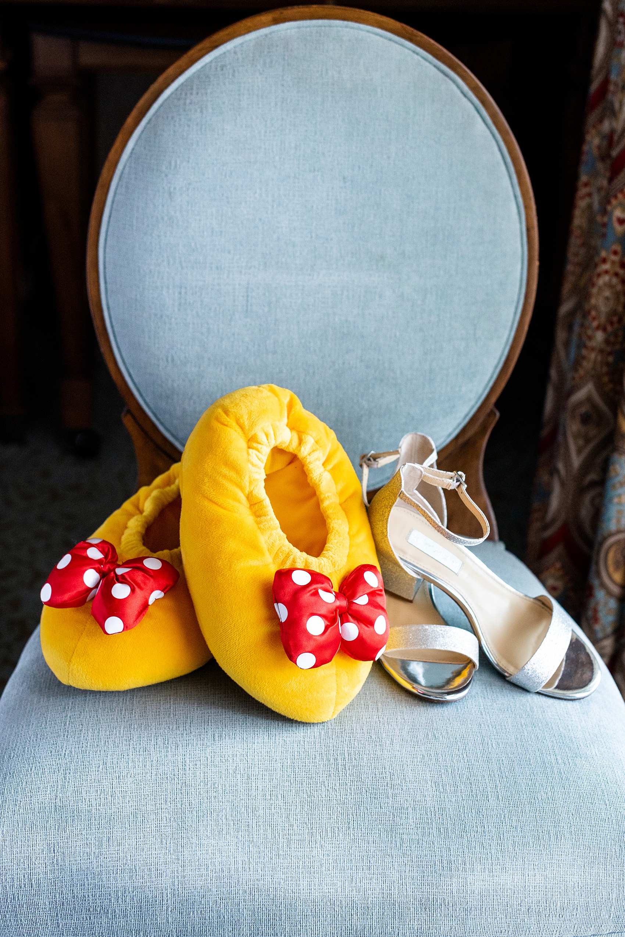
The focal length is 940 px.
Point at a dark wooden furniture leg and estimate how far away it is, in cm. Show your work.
Pixel: (65, 211)
Edges: (53, 36), (79, 427)
Size in pixels = sqrt((79 - 53)^2 + (427 - 36)^2) = 392 px
Real size ≈ 66.1 cm
Depth = focal length * real size / size in pixels = 940 * 66.1 / 392 = 158.5 cm
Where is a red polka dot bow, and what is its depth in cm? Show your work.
Pixel: (108, 584)
Edges: (47, 580), (174, 585)
Size in pixels = sqrt((174 - 47)^2 + (585 - 580)^2) = 127 px
Real size ≈ 10.0 cm
Depth = focal length * real size / size in pixels = 940 * 10.0 / 127 = 74.0 cm
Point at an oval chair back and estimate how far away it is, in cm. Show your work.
Pixel: (317, 239)
Edges: (96, 198), (534, 276)
Size in pixels = sqrt((534 - 96)^2 + (276 - 198)^2) = 445 px
Real size ≈ 43.0 cm
Depth = focal length * real size / size in pixels = 940 * 43.0 / 445 = 90.8 cm
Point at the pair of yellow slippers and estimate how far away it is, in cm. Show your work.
Pixel: (229, 568)
Edges: (47, 658), (362, 503)
Size in pixels = sqrt((362 - 47)^2 + (658 - 503)^2) = 351 px
Real size ≈ 27.7 cm
Depth = focal length * real size / size in pixels = 940 * 27.7 / 351 = 74.2 cm
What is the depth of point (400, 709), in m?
0.75
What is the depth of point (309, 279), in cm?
92.1
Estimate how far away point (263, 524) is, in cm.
75.5
